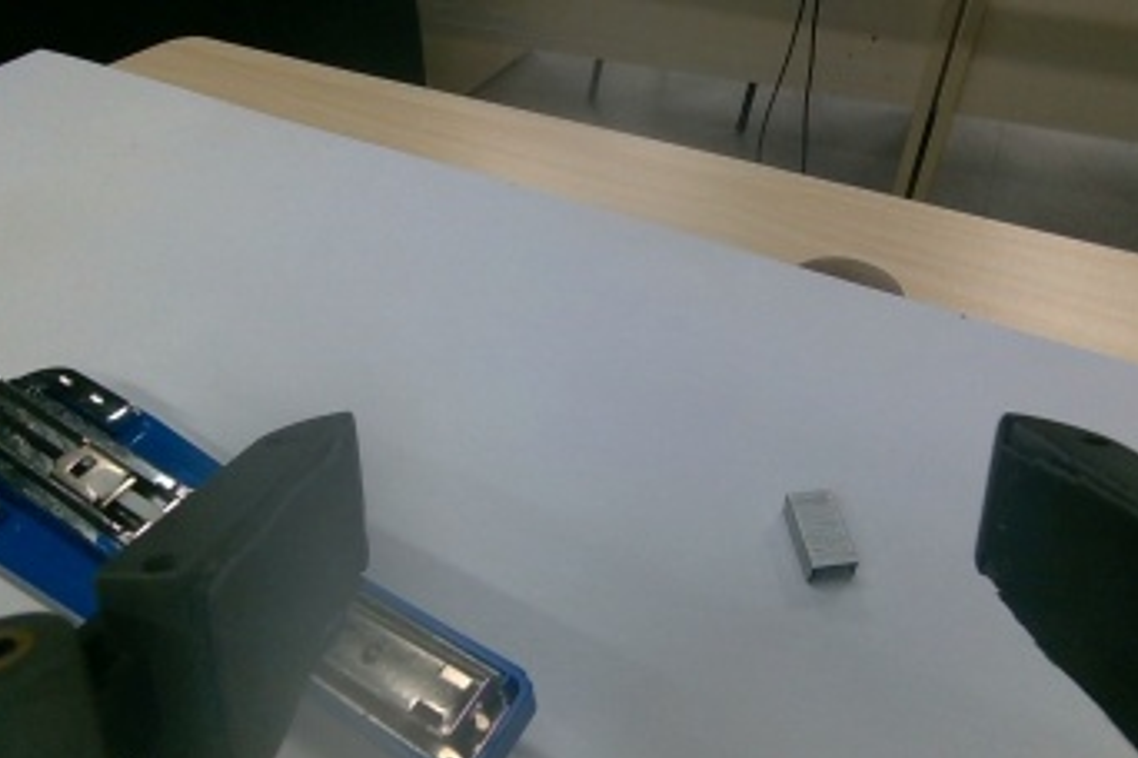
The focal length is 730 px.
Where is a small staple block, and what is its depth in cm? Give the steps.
Position in the image: (823, 540)
Edge pixels: (807, 495), (834, 577)
Apparent span = sqrt((834 - 807)^2 + (577 - 495)^2) = 86 px
Actual span ≈ 2.4 cm
Depth = focal length * actual span / apparent span = 730 * 2.4 / 86 = 20.4 cm
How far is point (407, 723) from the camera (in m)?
0.135
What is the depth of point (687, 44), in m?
1.332
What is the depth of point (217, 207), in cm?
33.5
